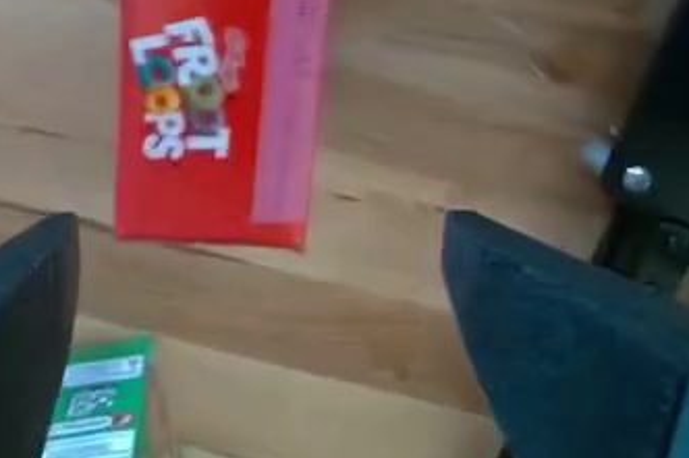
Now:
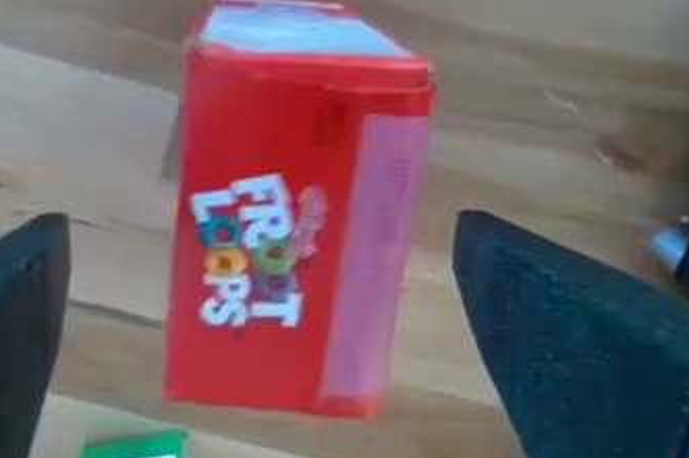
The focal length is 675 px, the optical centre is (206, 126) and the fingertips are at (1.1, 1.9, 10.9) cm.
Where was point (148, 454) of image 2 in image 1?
[119, 355]
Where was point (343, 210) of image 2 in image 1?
[262, 46]
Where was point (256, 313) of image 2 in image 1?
[191, 147]
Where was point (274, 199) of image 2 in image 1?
[202, 40]
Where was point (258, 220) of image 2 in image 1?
[188, 59]
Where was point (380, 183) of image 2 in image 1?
[294, 22]
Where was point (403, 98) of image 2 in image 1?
out of view
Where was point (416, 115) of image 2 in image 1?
out of view
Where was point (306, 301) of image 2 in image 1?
[234, 134]
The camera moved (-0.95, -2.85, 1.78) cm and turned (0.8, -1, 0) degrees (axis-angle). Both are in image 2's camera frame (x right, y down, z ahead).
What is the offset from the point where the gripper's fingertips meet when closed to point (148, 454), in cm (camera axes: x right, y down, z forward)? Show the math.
Same point in image 1: (119, 355)
Lens distortion: small
With the camera's turn undone = (119, 355) rotated by (-0.8, 1, 0) degrees = (131, 365)
Disparity in y = 365 − 454 = -89 px
Pixels from centre = 365 − 126 = 239 px
Depth = (focal length × move down − pixels from centre × move ahead) / disparity = (675 × (-2.85) − 239 × 1.78) / (-89) = (-1923.75 − 425.42) / (-89) = -2349.17 / (-89) = 26.4 cm
Right of the camera = (x − centre x) × depth / focal length = (148 − 206) × 26.4 / 675 = -2.3 cm
Down from the camera = (y − centre y) × depth / focal length = (454 − 126) × 26.4 / 675 = 12.8 cm
Offset = (right, down, depth) − fingertips = (-2.3, 12.8, 26.4) − (1.1, 1.9, 10.9) = (-3.4, 10.9, 15.5) cm
Between the fingers? no
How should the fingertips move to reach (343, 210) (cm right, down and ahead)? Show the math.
Same point in image 1: (262, 46)
Lens distortion: small
With the camera's turn undone = (262, 46) rotated by (-0.8, 1, 0) degrees = (274, 55)
Disparity in y = 55 − 210 = -155 px
Pixels from centre = 55 − 126 = -71 px
Depth = (focal length × move down − pixels from centre × move ahead) / disparity = (675 × (-2.85) − (-71) × 1.78) / (-155) = (-1923.75 − (-126.38)) / (-155) = -1797.37 / (-155) = 11.6 cm
Right of the camera = (x − centre x) × depth / focal length = (343 − 206) × 11.6 / 675 = 2.4 cm
Down from the camera = (y − centre y) × depth / focal length = (210 − 126) × 11.6 / 675 = 1.4 cm
Offset = (right, down, depth) − fingertips = (2.4, 1.4, 11.6) − (1.1, 1.9, 10.9) = (1.3, -0.5, 0.7) cm
Between the fingers? maybe
